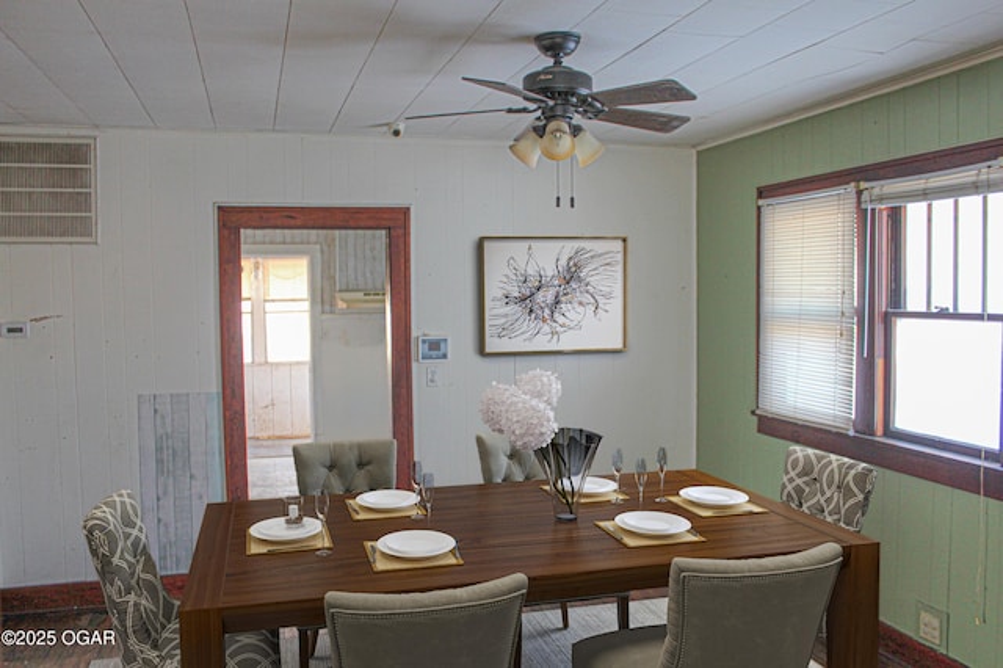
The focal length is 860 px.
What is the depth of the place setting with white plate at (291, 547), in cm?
254.7
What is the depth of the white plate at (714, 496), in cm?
300.4
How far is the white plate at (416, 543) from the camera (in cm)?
247.3
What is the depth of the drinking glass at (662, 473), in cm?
307.2
